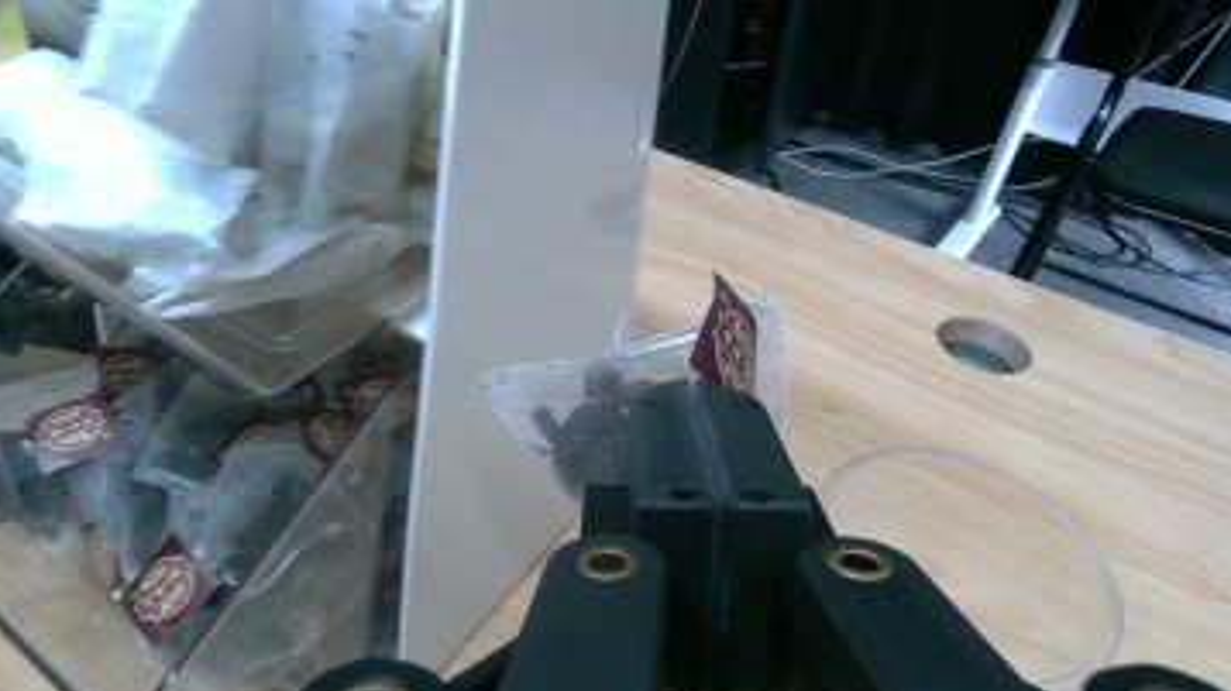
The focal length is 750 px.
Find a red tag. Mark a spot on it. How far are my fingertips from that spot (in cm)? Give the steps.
Where the fingertips would meet: pixel (673, 455), depth ≈ 11.2 cm
Red tag: pixel (173, 589), depth ≈ 17.7 cm
Ahead = object depth - fingertip depth = 17.7 - 11.2 = 6.5 cm
Right of the fingertips ≈ -11.4 cm
Down from the fingertips ≈ 3.6 cm
Straight-line distance = sqrt(ahead^2 + right^2 + down^2) = sqrt(6.5^2 + (-11.4)^2 + 3.6^2) = 13.6 cm
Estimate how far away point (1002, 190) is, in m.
1.809
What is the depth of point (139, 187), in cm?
12.4
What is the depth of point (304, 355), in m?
0.147
